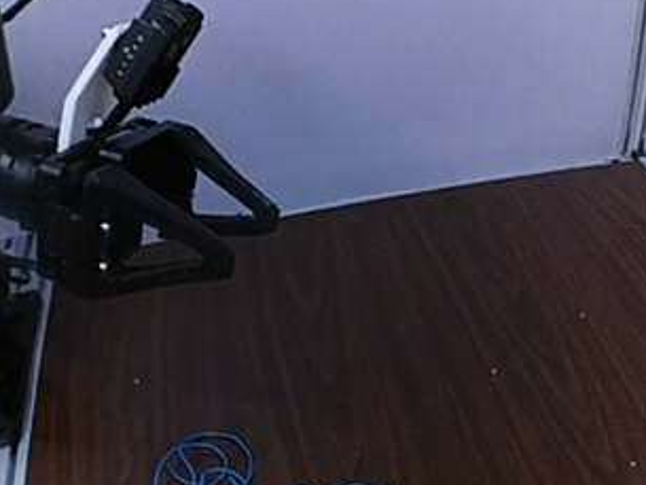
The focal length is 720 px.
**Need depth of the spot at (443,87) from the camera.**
It's about 79.8 centimetres away.

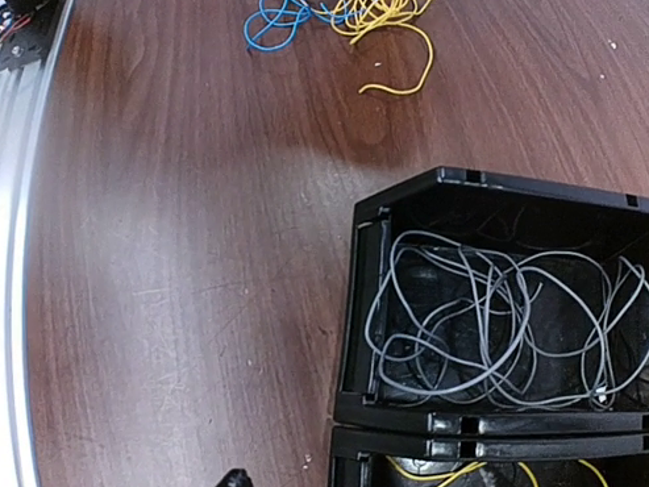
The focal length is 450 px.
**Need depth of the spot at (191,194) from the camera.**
It's about 29.2 centimetres away.

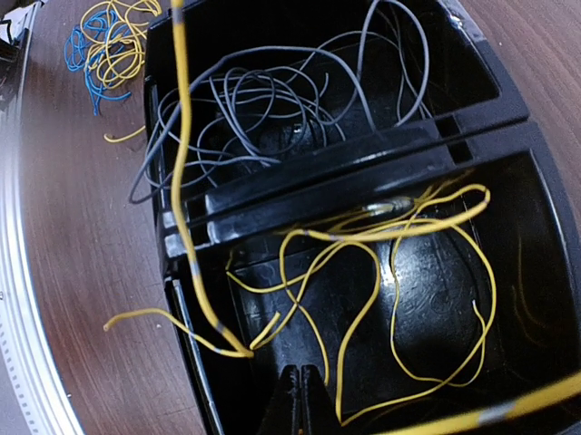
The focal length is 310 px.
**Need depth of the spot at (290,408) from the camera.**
It's about 6.6 centimetres away.

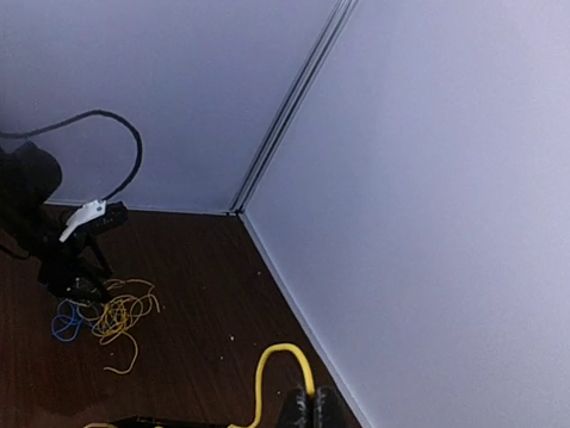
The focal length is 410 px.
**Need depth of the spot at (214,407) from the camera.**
It's about 62.1 centimetres away.

